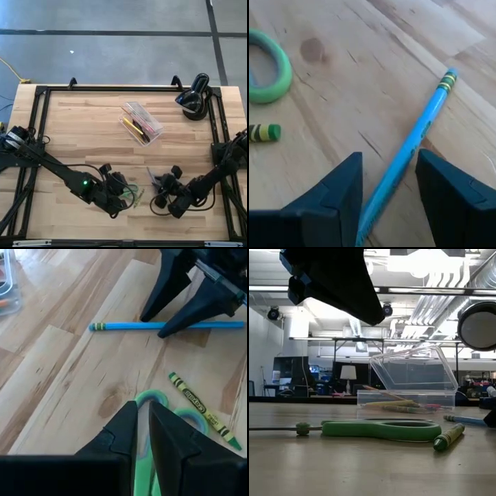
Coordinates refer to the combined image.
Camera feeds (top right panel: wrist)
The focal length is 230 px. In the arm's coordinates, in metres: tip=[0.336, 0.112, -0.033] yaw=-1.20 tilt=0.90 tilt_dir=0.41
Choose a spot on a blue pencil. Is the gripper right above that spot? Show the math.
Blue pencil: pixel (410, 150)
Where the gripper would land: (391, 159)
Gap right in the picture ~ 0.006 m
Gap up in the picture ~ -0.003 m
Picture right, in the arm's axes = (cos(yaw), sin(yaw)) = (cos(-1.20), sin(-1.20)) = (0.362, -0.932)
Picture up, in the arm's axes = (-sin(yaw), cos(yaw)) = (0.932, 0.362)
Move = gap right * picture right + gap up * picture up = 0.006 * (0.362, -0.932) + (-0.003) * (0.932, 0.362) = (-0.001, -0.007) m
Goal = tip + move = (0.336, 0.112) + (-0.001, -0.007) = (0.335, 0.105) m
Length of the move = sqrt((-0.001)**2 + (-0.007)**2) = 0.007 m
Lined up (within 0.02 m)? 0.007 < 0.02, so yes
